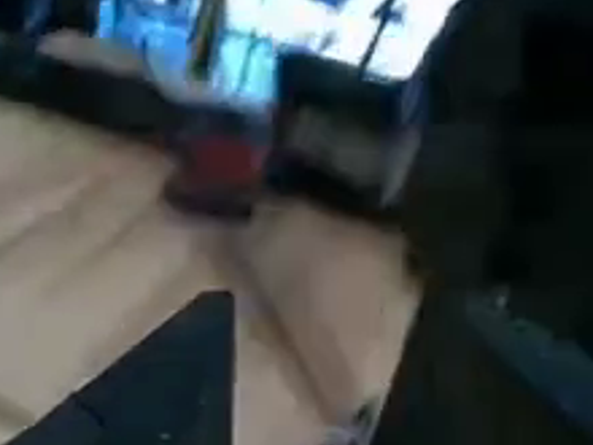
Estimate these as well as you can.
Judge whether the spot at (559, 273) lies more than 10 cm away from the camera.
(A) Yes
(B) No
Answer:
(A) Yes
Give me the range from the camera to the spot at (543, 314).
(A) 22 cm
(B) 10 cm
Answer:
(A) 22 cm
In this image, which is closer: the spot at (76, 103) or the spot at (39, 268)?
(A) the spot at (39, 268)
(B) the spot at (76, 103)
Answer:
(A) the spot at (39, 268)
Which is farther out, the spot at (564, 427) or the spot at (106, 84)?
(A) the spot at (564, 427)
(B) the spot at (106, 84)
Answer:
(B) the spot at (106, 84)
